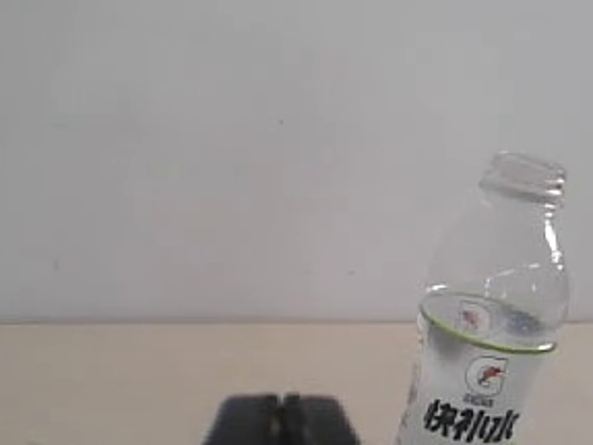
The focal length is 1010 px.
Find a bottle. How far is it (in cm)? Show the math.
Position in the image: (492, 313)
Edge pixels: (420, 345), (533, 378)
Apparent size = √((533 - 420)² + (378 - 345)²) = 118 px
Physical size ≈ 5.5 cm
Distance from the camera = focal length × physical size / apparent size = 1010 × 5.5 / 118 = 47.1 cm
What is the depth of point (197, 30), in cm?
69.0
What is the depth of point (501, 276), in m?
0.48
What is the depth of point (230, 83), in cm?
71.5
